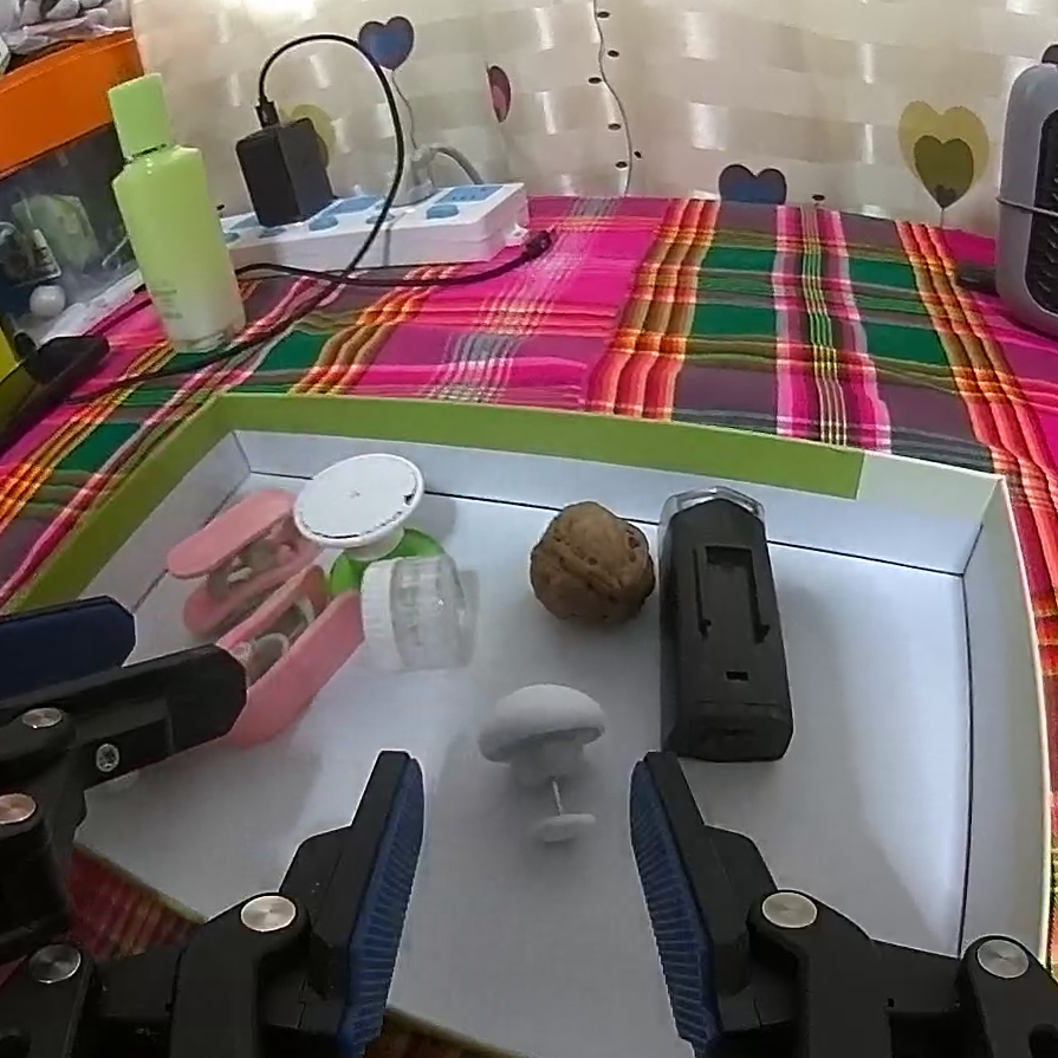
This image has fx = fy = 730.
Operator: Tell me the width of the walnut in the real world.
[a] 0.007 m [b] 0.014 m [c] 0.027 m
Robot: c
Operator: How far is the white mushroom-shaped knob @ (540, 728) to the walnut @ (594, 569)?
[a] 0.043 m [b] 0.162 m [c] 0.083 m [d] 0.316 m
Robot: a
